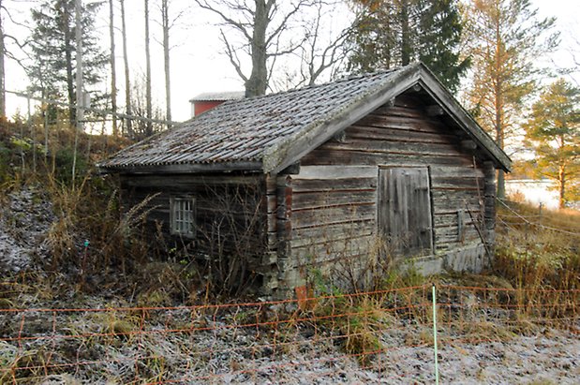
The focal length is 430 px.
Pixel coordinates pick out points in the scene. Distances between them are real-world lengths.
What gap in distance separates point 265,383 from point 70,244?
17.4ft

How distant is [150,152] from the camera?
28.4 feet

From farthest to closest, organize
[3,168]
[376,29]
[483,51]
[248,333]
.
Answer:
[483,51], [376,29], [3,168], [248,333]

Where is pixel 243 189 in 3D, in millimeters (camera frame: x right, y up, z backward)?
(-735, 44, -6773)

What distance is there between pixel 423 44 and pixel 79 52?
1393cm

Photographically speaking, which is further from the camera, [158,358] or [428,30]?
[428,30]

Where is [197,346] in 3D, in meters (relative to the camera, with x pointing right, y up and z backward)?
(-1.08, -1.78, -5.00)

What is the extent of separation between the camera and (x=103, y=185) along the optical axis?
1215 cm

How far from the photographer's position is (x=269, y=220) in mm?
6375

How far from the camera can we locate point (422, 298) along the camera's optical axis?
22.8ft

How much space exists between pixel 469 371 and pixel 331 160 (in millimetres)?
3673

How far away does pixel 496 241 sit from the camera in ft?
35.9

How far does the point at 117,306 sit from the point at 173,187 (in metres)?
2.78

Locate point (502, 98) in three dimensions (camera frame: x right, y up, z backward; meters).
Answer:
(10.86, 4.78, -22.03)

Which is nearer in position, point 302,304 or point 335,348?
point 335,348

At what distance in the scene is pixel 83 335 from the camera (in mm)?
4715

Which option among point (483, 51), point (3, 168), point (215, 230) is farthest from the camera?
point (483, 51)

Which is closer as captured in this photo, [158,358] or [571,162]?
[158,358]

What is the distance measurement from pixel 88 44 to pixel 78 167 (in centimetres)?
1378

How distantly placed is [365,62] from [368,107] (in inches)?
478

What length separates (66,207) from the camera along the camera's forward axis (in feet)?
28.5

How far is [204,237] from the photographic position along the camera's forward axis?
7598 millimetres

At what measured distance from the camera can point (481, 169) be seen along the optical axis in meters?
10.0
